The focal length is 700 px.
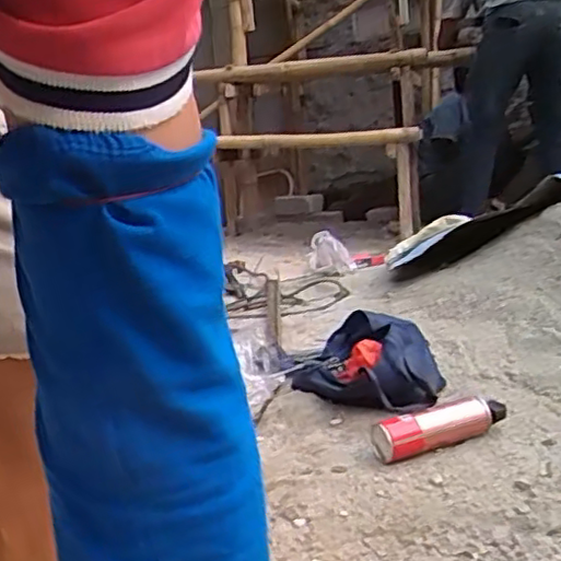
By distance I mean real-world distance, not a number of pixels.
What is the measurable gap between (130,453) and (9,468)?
9.79 inches

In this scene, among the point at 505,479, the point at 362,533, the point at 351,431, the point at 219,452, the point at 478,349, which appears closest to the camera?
the point at 219,452

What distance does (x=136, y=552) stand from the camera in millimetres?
250

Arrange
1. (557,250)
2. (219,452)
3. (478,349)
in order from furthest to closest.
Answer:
(557,250) > (478,349) > (219,452)

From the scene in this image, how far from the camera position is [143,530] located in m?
0.248

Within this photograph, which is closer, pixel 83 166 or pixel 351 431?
pixel 83 166

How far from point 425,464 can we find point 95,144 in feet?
3.410

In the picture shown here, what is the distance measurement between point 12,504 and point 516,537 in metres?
0.727

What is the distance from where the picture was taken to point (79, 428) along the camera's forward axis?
23.9 cm

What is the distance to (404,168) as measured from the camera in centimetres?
289.9

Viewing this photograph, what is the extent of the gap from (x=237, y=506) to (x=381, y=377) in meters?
1.028

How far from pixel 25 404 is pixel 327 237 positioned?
199.9 cm

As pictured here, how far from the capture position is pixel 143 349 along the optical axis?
0.733 feet

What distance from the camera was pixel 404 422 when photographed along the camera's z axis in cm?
116.3

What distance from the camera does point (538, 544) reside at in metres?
0.939

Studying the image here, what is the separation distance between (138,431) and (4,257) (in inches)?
7.65

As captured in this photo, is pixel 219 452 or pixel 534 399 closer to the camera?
pixel 219 452

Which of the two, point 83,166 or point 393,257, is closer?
point 83,166

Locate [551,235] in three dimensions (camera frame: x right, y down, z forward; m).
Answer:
(0.752, -0.126, 1.975)

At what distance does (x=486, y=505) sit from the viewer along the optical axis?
3.388 ft

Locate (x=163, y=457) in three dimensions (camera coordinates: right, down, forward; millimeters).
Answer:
(-40, 61, 240)

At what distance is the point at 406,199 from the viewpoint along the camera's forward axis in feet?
9.484

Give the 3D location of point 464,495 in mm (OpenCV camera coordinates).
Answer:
(272, 319, 1058)
